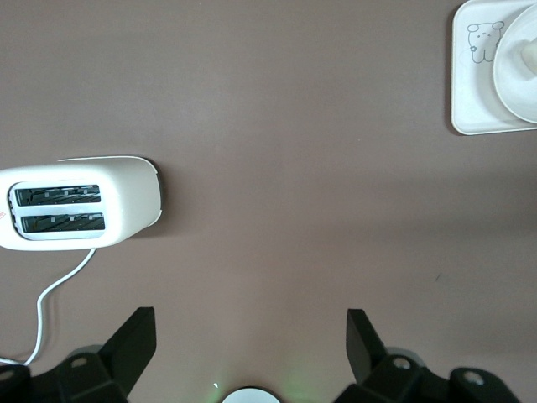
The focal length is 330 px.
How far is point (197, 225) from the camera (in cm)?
63.9
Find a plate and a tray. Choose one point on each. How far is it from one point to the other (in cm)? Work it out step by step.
Plate: pixel (515, 81), depth ≈ 55.9 cm
Tray: pixel (478, 111), depth ≈ 57.1 cm
Difference in the image plane ≈ 7.4 cm
Depth difference = 57.1 - 55.9 = 1.2 cm
Distance = √(difference in the image plane² + depth difference²) = √(7.4² + 1.2²) = 7.5 cm
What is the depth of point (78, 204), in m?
0.489
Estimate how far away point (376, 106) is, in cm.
58.2
